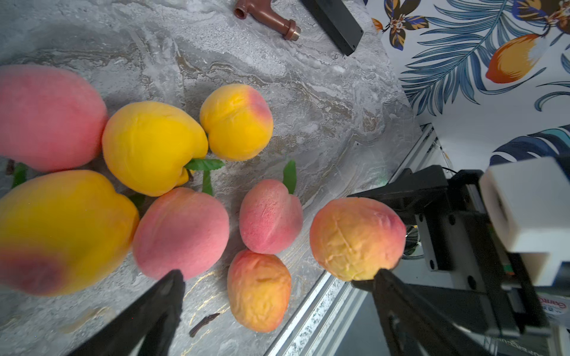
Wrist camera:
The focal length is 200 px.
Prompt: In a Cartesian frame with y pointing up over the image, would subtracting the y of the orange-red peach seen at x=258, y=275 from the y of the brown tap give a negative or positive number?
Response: positive

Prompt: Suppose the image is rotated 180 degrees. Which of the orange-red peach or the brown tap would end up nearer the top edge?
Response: the orange-red peach

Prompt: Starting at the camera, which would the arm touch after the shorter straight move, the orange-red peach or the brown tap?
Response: the orange-red peach

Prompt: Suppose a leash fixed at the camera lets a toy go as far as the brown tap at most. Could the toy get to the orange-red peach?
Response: yes

